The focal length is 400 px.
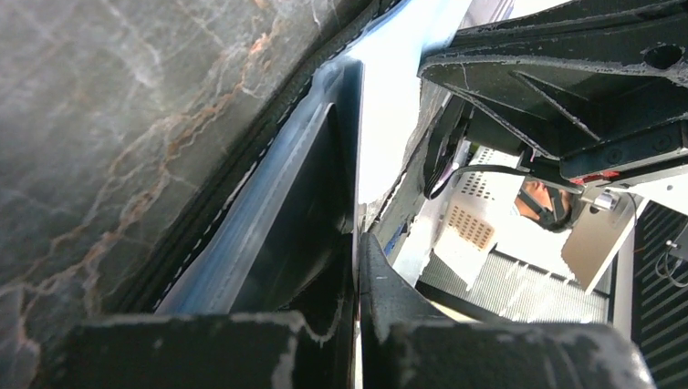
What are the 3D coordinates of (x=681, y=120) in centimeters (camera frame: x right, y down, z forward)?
(11.9, -2.6, 13.2)

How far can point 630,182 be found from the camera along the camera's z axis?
16.3cm

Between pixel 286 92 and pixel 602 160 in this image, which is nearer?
pixel 286 92

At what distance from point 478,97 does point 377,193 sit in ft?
0.20

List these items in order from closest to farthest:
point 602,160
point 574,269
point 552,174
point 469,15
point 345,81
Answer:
point 345,81, point 602,160, point 469,15, point 552,174, point 574,269

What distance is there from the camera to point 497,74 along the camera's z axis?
0.15 metres

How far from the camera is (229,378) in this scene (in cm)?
3.3

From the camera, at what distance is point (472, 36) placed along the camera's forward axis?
0.476 ft

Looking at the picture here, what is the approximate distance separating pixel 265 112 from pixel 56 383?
0.06 metres

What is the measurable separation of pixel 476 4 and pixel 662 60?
7.14 inches

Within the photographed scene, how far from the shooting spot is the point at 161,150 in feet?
0.20

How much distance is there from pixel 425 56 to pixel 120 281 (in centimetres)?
13.0

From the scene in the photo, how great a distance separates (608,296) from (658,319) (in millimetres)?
1014

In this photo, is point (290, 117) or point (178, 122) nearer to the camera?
point (178, 122)

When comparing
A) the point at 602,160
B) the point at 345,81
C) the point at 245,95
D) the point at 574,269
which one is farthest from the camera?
the point at 574,269

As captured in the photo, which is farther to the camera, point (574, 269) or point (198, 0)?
point (574, 269)

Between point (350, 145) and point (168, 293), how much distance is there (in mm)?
63

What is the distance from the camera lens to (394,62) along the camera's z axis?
0.423ft

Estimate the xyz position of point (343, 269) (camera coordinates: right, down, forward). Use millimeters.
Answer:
(0, 20, 106)

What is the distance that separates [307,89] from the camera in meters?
0.09

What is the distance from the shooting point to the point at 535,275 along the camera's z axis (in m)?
4.50

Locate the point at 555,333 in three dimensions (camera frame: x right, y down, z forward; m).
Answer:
(0.018, 0.012, 0.033)

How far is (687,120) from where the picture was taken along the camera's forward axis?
0.13 meters
